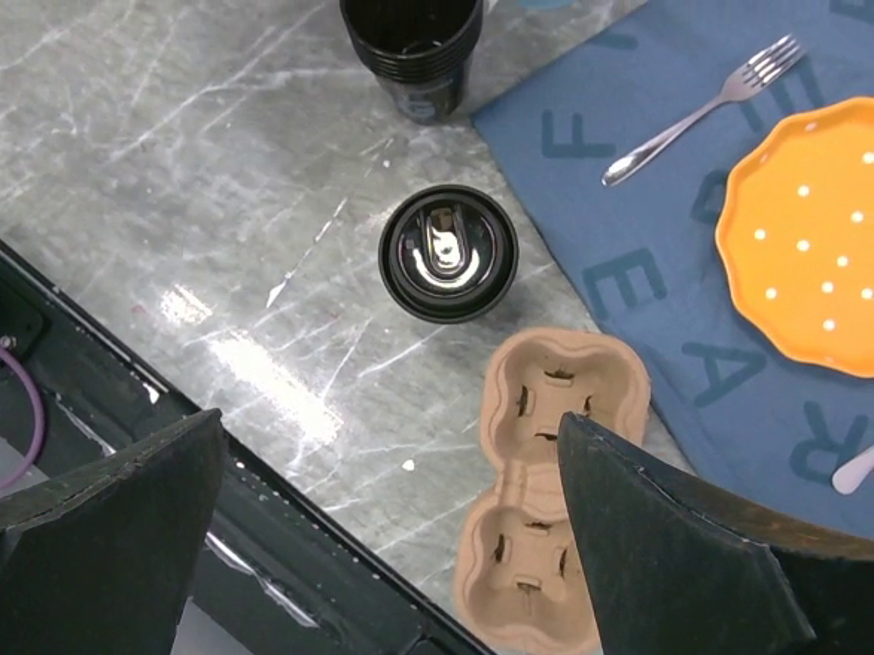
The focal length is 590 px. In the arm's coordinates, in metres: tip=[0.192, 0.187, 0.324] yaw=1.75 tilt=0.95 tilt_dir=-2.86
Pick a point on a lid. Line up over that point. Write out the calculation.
Lid: at (448, 252)
Going straight down, the gripper lands at: (464, 404)
Offset right in the picture: about -0.002 m
Offset up in the picture: about 0.096 m
Picture right, in the arm's axes = (cos(yaw), sin(yaw)) = (cos(1.75), sin(1.75)) = (-0.178, 0.984)
Picture up, in the arm's axes = (-sin(yaw), cos(yaw)) = (-0.984, -0.178)
Move = offset right * picture right + offset up * picture up = -0.002 * (-0.178, 0.984) + 0.096 * (-0.984, -0.178) = (-0.094, -0.019) m
Target = tip + move = (0.192, 0.187) + (-0.094, -0.019) = (0.098, 0.168) m
Length of the move = sqrt((-0.094)^2 + (-0.019)^2) = 0.096 m
Lined up before the move (within 0.02 m)? 0.096 >= 0.02, so no
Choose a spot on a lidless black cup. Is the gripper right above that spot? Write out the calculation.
Lidless black cup: at (416, 37)
Going straight down, the gripper lands at: (464, 404)
Offset right in the picture: about -0.029 m
Offset up in the picture: about 0.270 m
Picture right, in the arm's axes = (cos(yaw), sin(yaw)) = (cos(1.75), sin(1.75)) = (-0.178, 0.984)
Picture up, in the arm's axes = (-sin(yaw), cos(yaw)) = (-0.984, -0.178)
Move = offset right * picture right + offset up * picture up = -0.029 * (-0.178, 0.984) + 0.270 * (-0.984, -0.178) = (-0.261, -0.077) m
Target = tip + move = (0.192, 0.187) + (-0.261, -0.077) = (-0.069, 0.110) m
Length of the move = sqrt((-0.261)^2 + (-0.077)^2) = 0.272 m
Lined up (within 0.02 m)? 0.272 >= 0.02, so no
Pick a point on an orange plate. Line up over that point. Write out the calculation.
Orange plate: at (795, 224)
Going straight down, the gripper lands at: (464, 404)
Offset right in the picture: about 0.245 m
Offset up in the picture: about 0.134 m
Picture right, in the arm's axes = (cos(yaw), sin(yaw)) = (cos(1.75), sin(1.75)) = (-0.178, 0.984)
Picture up, in the arm's axes = (-sin(yaw), cos(yaw)) = (-0.984, -0.178)
Move = offset right * picture right + offset up * picture up = 0.245 * (-0.178, 0.984) + 0.134 * (-0.984, -0.178) = (-0.175, 0.217) m
Target = tip + move = (0.192, 0.187) + (-0.175, 0.217) = (0.017, 0.404) m
Length of the move = sqrt((-0.175)^2 + 0.217^2) = 0.279 m
Lined up before the move (within 0.02 m)? 0.279 >= 0.02, so no
